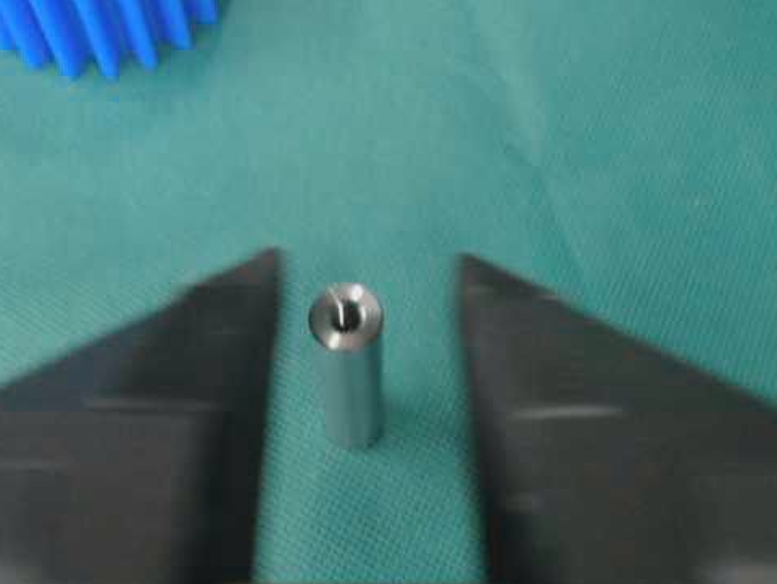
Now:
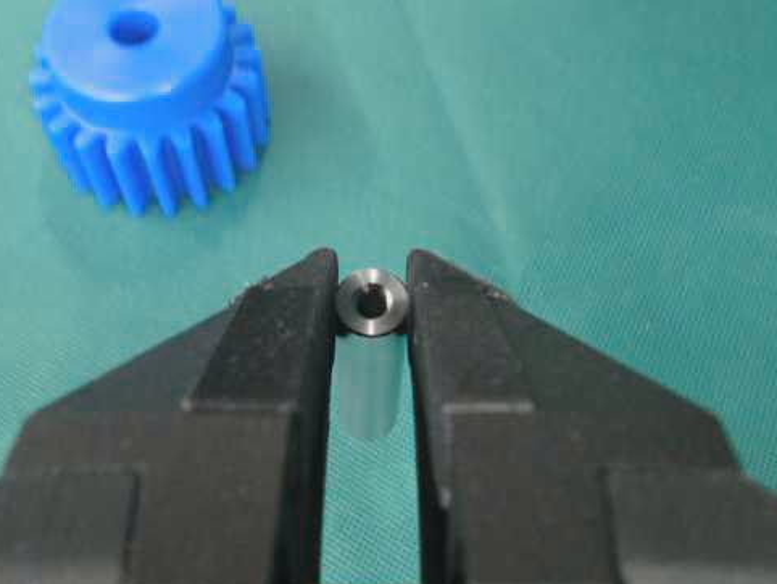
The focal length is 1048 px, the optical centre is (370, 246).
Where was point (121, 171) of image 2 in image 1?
[46, 18]
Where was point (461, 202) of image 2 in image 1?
[467, 60]
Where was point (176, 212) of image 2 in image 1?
[118, 73]
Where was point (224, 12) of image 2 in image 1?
out of view
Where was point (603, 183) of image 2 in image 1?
[639, 37]
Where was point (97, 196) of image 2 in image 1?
[21, 54]
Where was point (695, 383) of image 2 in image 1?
[758, 269]
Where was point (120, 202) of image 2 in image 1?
[49, 61]
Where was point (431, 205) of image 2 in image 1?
[429, 64]
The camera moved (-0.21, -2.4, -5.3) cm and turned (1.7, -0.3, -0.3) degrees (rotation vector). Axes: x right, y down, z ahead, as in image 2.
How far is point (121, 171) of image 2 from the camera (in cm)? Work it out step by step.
In image 1: (46, 18)
Lens distortion: small
With the camera's turn undone = (46, 18) rotated by (-1.7, 0.3, 0.3) degrees = (55, 49)
Disparity in y = 49 - 171 = -122 px
Pixels from centre = 49 - 246 = -197 px
Depth = (focal length * move down - pixels from centre * move ahead) / disparity = (1048 * (-2.4) - (-197) * (-5.3)) / (-122) = (-2515.2 - 1044.1) / (-122) = -3559.3 / (-122) = 29.2 cm
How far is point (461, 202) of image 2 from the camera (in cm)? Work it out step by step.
In image 1: (467, 60)
Lens distortion: small
With the camera's turn undone = (467, 60) rotated by (-1.7, 0.3, 0.3) degrees = (473, 92)
Disparity in y = 92 - 202 = -110 px
Pixels from centre = 92 - 246 = -154 px
Depth = (focal length * move down - pixels from centre * move ahead) / disparity = (1048 * (-2.4) - (-154) * (-5.3)) / (-110) = (-2515.2 - 816.2) / (-110) = -3331.4 / (-110) = 30.3 cm
